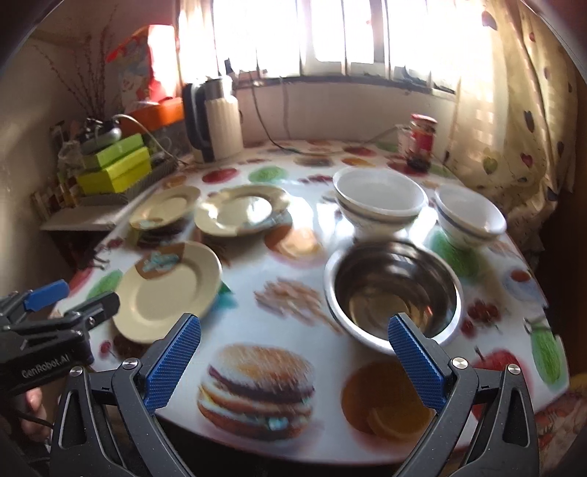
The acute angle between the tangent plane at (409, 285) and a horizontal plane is 39 degrees.
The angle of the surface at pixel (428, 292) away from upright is 44 degrees.
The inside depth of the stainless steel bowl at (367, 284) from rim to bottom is 0.037 metres.
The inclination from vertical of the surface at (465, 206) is 43 degrees.
